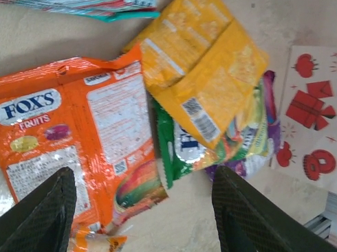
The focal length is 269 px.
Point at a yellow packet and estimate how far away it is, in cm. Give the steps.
Position in the image: (205, 68)
Opposite edges: (159, 17), (245, 102)
Apparent span = √((245 - 159)² + (102 - 17)²) = 121 px
Real span ≈ 12.4 cm
Depth = focal length · real span / apparent span = 269 · 12.4 / 121 = 27.6 cm
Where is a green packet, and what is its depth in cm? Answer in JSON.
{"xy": [181, 151], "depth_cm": 27.6}
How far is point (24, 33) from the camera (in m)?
0.194
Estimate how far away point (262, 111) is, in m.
0.316
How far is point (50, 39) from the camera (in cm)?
20.6
